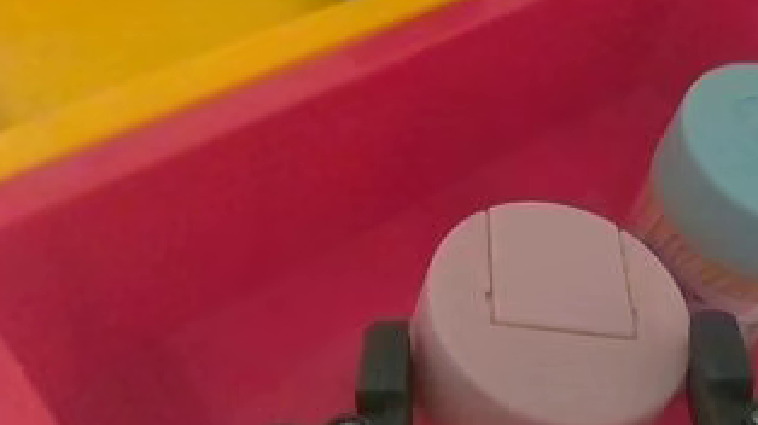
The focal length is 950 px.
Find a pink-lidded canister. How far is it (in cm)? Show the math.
Pixel: (549, 322)
Edge pixels: (419, 380), (663, 409)
Size in pixels = sqrt((663 - 419)^2 + (409 - 380)^2) = 246 px
Actual size: about 4.2 cm
Distance = focal length * actual size / size in pixels = 950 * 4.2 / 246 = 16.2 cm
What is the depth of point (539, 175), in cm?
28.7
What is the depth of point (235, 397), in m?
0.228
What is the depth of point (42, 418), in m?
0.152
